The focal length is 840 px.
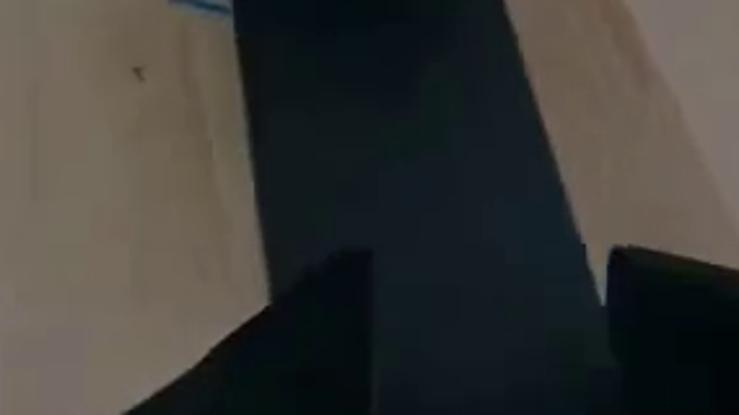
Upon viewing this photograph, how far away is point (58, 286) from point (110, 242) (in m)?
0.02

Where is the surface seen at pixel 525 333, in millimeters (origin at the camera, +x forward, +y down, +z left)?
(121, 18, -22)

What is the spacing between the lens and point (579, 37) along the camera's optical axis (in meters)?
0.24

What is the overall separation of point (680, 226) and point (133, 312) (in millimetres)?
138

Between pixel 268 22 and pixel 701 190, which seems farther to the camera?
pixel 701 190

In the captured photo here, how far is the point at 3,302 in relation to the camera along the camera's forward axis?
0.688 ft

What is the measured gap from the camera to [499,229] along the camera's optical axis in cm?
12.9

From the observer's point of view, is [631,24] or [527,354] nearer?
[527,354]

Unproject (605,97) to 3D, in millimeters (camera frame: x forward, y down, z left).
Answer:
(231, -31, -67)

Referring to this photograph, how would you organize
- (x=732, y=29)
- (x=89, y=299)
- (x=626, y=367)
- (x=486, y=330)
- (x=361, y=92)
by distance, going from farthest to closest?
(x=732, y=29)
(x=89, y=299)
(x=361, y=92)
(x=486, y=330)
(x=626, y=367)

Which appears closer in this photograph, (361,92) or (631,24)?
(361,92)

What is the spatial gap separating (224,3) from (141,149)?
2.03 inches

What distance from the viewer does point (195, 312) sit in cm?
20.8

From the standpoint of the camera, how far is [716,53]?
0.776 ft

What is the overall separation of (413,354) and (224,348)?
0.05 metres

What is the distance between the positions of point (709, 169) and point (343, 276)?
0.523 ft

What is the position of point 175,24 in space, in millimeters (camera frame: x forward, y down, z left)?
(244, -53, 56)

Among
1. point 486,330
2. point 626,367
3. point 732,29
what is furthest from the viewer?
point 732,29

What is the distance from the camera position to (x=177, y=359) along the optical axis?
0.20 meters

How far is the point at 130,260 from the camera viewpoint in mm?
213

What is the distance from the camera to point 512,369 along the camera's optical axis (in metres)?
0.12

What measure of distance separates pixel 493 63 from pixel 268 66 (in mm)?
39

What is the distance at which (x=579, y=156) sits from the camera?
0.732ft
